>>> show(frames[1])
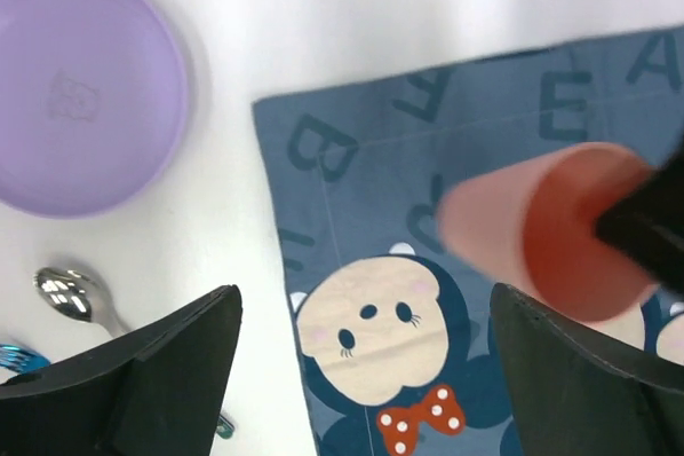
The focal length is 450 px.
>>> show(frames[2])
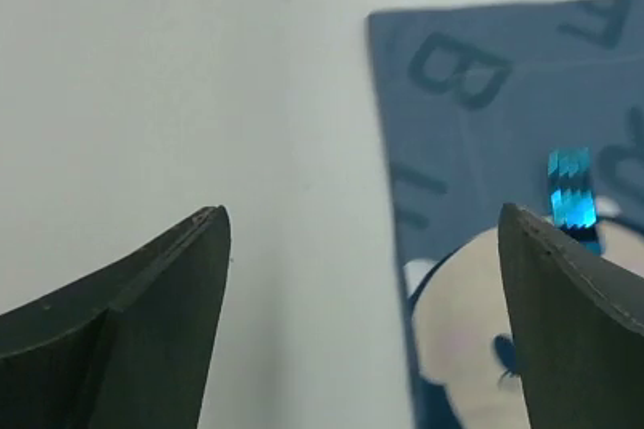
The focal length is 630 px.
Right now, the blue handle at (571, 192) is 207 mm from the gripper tips.
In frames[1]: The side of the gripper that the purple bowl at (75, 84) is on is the left.
